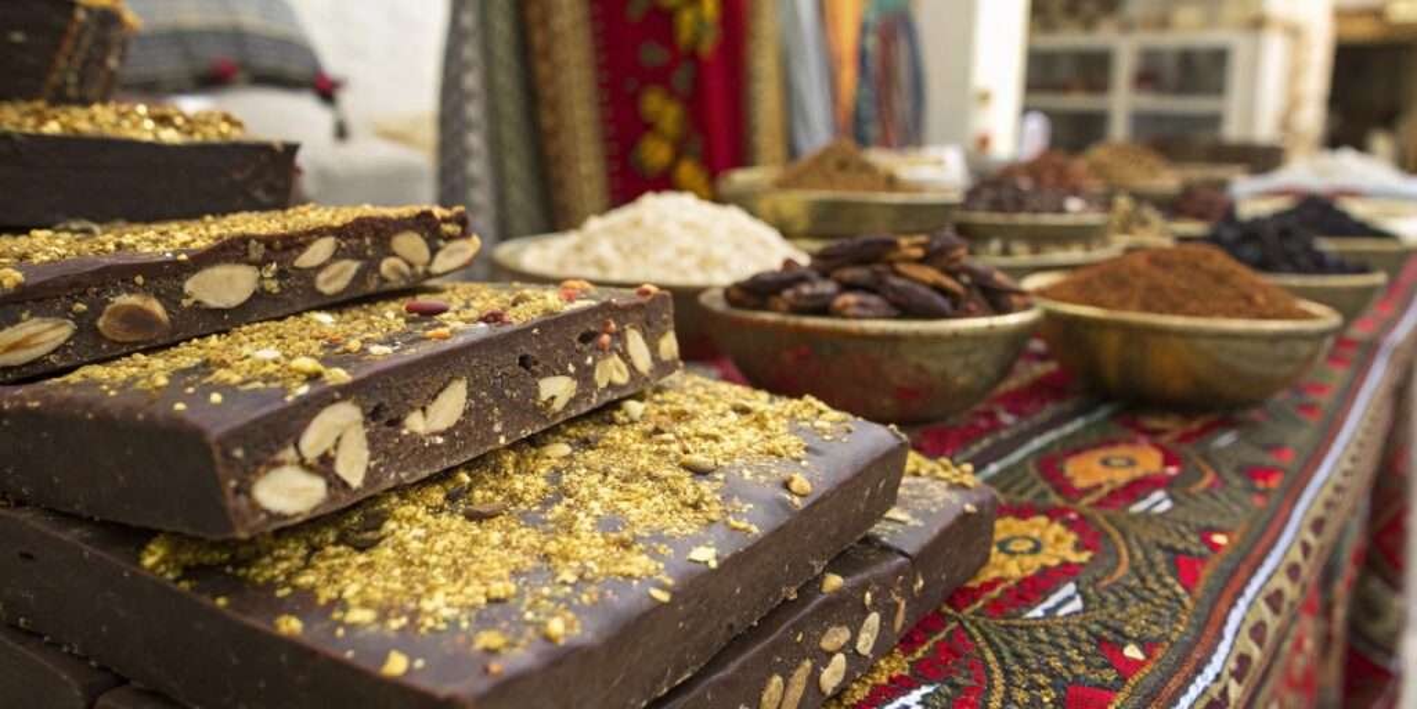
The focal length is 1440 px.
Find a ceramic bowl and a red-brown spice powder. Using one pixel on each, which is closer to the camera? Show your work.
Ceramic bowl: at (872, 357), depth ≈ 63.4 cm
Red-brown spice powder: at (1179, 287), depth ≈ 73.8 cm
Comparison: 63.4 < 73.8
Closer: ceramic bowl
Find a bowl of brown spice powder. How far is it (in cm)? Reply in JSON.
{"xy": [1182, 330], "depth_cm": 70.5}
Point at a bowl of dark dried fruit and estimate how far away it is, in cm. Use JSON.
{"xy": [878, 327], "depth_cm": 62.5}
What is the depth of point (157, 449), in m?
0.411
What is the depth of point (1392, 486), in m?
1.008
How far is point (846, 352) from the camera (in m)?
0.636
